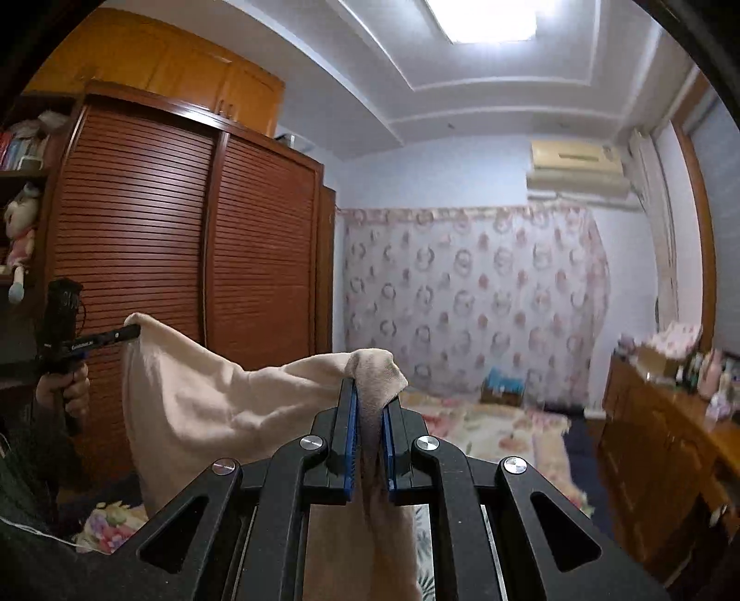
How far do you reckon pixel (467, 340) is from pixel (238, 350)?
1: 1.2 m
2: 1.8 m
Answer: 2
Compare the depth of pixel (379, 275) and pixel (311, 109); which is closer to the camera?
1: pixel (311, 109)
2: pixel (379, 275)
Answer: 1
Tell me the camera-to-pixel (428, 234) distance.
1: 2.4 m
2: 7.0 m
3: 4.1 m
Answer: 1
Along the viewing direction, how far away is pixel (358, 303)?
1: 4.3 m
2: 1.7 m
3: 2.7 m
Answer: 3
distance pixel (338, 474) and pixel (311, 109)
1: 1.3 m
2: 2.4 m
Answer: 2
